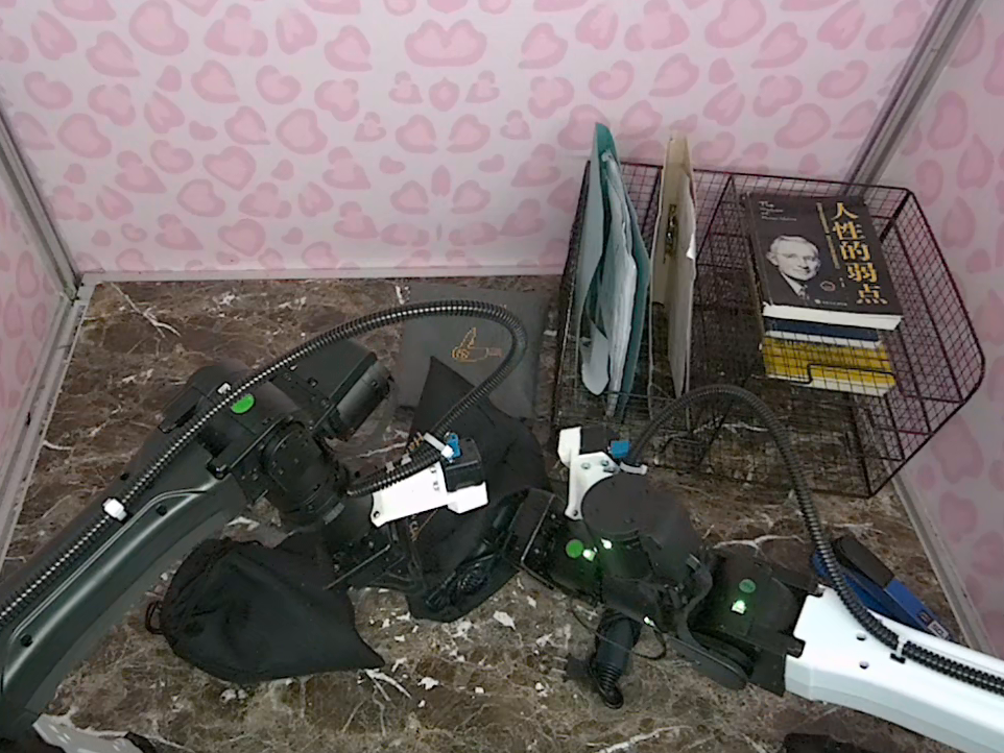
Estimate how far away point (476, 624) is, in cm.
88.4
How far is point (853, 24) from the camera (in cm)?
96.8
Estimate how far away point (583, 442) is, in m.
0.71
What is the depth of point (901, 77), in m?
1.01
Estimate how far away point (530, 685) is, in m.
0.84
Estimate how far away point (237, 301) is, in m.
1.21
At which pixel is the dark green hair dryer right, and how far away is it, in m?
(602, 666), 0.832 m
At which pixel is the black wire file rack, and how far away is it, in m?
(760, 300), 0.894 m
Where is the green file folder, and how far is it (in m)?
(616, 331), 0.919 m
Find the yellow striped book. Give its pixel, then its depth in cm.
(857, 355), 95.3 cm
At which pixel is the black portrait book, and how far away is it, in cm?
(819, 256), 94.0 cm
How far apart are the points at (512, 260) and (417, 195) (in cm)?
20.2
